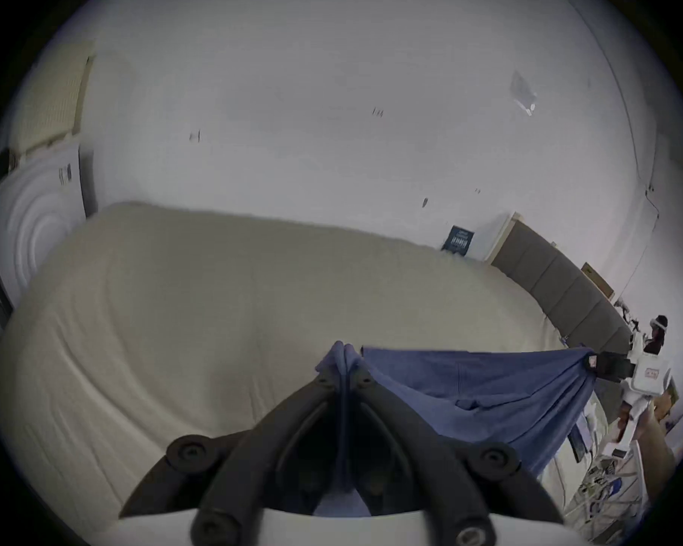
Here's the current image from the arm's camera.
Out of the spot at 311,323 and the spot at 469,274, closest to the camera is the spot at 311,323.
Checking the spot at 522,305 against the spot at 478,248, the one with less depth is the spot at 522,305.
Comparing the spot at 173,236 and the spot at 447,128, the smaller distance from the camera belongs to the spot at 173,236.
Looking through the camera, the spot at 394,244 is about 854 mm away.
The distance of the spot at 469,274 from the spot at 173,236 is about 1119 mm.
